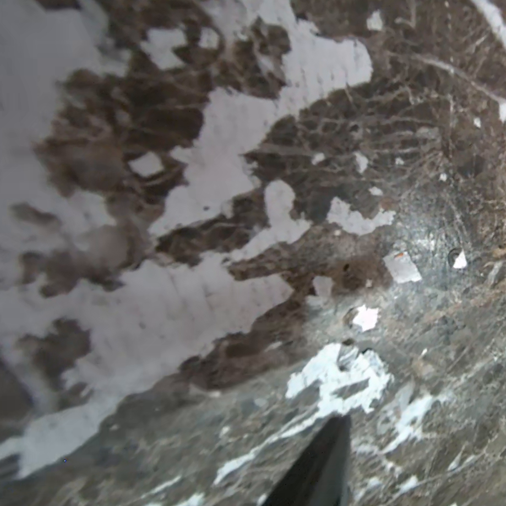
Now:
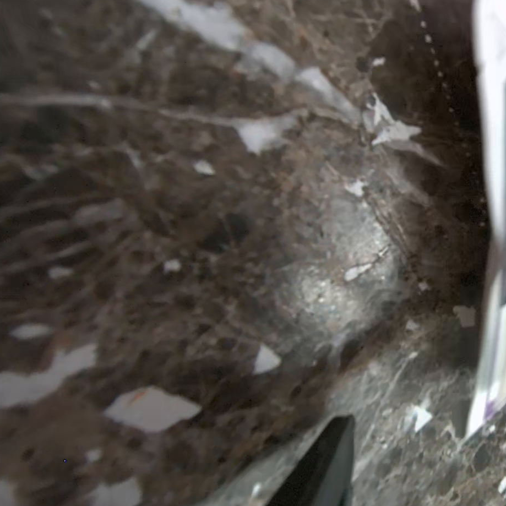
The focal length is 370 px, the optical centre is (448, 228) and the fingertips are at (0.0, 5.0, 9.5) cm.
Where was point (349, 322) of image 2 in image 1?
out of view
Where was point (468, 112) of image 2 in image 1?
out of view
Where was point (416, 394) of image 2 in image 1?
out of view
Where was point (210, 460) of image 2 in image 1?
[412, 317]
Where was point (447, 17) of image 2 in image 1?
out of view
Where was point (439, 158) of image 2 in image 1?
out of view
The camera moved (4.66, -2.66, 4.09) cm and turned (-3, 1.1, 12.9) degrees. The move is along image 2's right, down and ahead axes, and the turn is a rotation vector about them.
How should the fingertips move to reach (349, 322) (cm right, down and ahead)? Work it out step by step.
In image 1: out of view, so can't triangulate
Depth ~ 9.9 cm
Right of the camera = (x - centre x) * depth / focal length = (349 - 448) * 9.9 / 370 = -2.6 cm
Down from the camera = (y - centre y) * depth / focal length = (322 - 228) * 9.9 / 370 = 2.5 cm
From the fingertips = (right, down, depth) - fingertips = (-2.6, 2.5, 9.9) - (0.0, 5.0, 9.5) = (-2.6, -2.5, 0.4) cm
Would closing now pinch that exact spot? no
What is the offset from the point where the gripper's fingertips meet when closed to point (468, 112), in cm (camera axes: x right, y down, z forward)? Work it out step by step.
In image 1: out of view, so can't triangulate
Depth ~ 10.6 cm
Right of the camera ~ 0.6 cm
Down from the camera ~ -3.1 cm
From the fingertips = (right, down, depth) - fingertips = (0.6, -3.1, 10.6) - (0.0, 5.0, 9.5) = (0.6, -8.1, 1.1) cm
Would closing now pinch that exact spot? no
